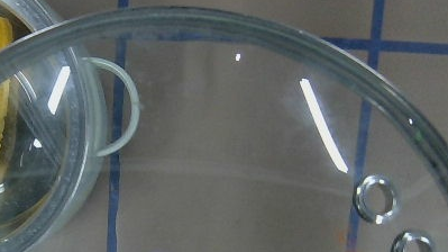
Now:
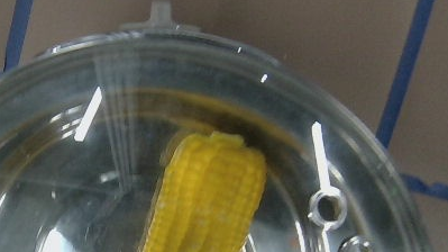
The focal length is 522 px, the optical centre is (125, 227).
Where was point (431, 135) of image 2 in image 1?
out of view
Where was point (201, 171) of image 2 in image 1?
out of view
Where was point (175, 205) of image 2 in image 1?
out of view
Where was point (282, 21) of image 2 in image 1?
out of view
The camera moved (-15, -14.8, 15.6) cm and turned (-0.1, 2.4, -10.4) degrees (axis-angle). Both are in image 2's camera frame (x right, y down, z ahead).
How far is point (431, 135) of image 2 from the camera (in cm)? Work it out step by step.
Match in image 1: out of view, so can't triangulate
Estimated depth ≈ 33.0 cm
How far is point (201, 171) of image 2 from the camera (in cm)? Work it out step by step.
Match in image 1: out of view, so can't triangulate
Estimated depth ≈ 24.2 cm
